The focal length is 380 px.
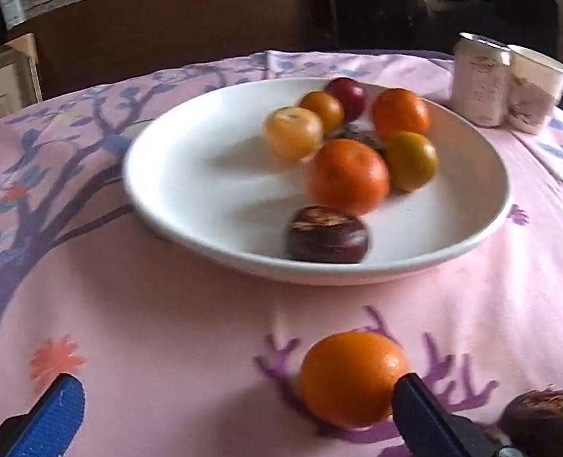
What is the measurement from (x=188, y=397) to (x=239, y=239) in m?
0.09

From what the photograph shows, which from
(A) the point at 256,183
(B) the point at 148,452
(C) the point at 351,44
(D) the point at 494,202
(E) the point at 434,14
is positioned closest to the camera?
(B) the point at 148,452

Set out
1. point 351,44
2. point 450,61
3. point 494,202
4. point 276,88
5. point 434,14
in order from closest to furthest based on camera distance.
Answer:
point 494,202, point 276,88, point 450,61, point 351,44, point 434,14

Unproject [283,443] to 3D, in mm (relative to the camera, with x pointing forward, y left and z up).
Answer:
(126, -3, -81)

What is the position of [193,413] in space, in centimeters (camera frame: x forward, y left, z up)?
(13.5, 3.4, -7.4)

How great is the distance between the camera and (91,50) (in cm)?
89.2

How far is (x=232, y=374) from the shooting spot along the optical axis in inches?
5.88

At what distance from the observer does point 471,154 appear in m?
0.25

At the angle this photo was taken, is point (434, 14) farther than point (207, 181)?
Yes

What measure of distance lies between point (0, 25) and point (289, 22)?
88.9 cm

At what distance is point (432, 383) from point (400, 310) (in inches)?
1.63

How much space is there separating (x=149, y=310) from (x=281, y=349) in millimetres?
69

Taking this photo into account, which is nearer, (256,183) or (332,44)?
(256,183)

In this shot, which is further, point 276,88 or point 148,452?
point 276,88

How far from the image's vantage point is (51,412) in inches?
3.01

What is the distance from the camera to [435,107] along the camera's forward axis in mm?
295

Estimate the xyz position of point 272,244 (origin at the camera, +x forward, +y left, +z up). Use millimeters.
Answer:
(204, 5, -9)

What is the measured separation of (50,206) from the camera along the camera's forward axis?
0.25 metres

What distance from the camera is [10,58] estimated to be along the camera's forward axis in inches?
30.72

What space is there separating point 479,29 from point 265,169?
1496 mm

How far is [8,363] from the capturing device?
0.481 ft

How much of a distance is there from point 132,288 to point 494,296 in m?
0.20

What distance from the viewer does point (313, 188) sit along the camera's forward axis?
0.21m
